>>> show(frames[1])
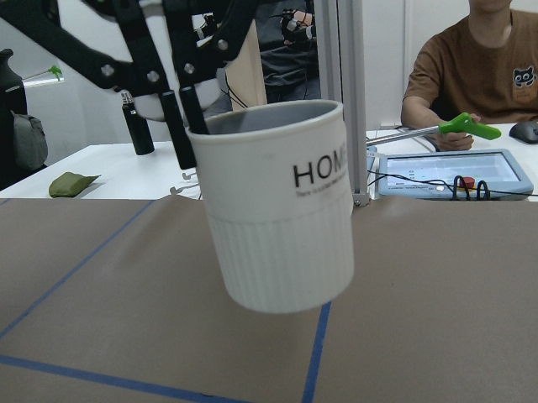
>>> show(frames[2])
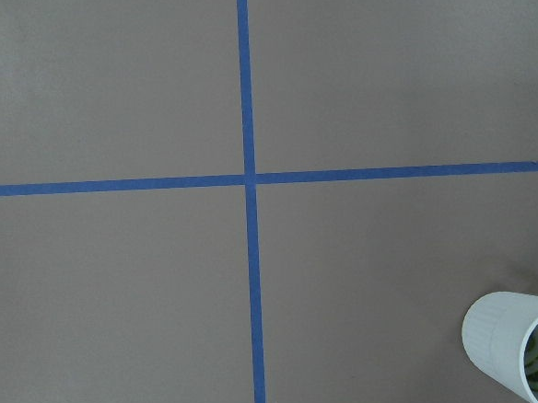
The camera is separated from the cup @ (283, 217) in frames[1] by 10.0 in.
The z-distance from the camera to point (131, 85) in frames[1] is 9.4 in.
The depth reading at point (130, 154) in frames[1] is 57.4 in.
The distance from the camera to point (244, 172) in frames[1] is 9.6 in.
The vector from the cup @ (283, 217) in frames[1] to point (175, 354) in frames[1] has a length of 10.1 in.
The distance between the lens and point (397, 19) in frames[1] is 85.9 in.
